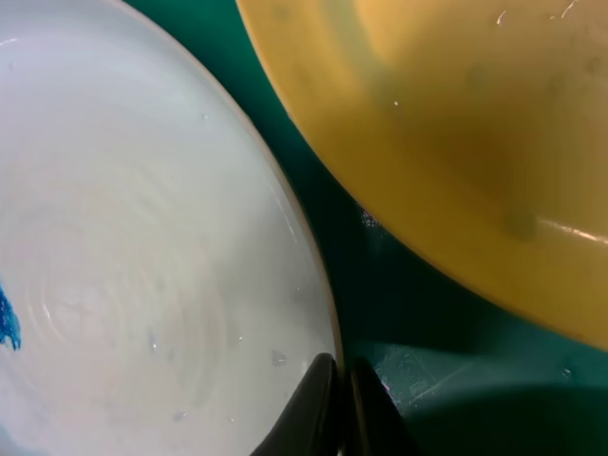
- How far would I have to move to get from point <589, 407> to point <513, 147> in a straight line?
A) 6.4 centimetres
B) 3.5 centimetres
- A
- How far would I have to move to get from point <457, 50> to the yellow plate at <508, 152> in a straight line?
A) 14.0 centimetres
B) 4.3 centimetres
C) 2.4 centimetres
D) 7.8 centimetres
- C
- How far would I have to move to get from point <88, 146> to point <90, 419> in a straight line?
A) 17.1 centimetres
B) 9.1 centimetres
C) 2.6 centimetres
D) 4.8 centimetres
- B
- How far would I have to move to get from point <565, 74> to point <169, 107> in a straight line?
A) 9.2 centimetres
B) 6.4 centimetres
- A
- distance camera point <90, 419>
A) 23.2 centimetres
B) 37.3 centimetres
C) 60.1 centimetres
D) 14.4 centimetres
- D
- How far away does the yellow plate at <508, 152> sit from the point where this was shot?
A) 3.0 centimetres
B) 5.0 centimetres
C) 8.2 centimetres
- C
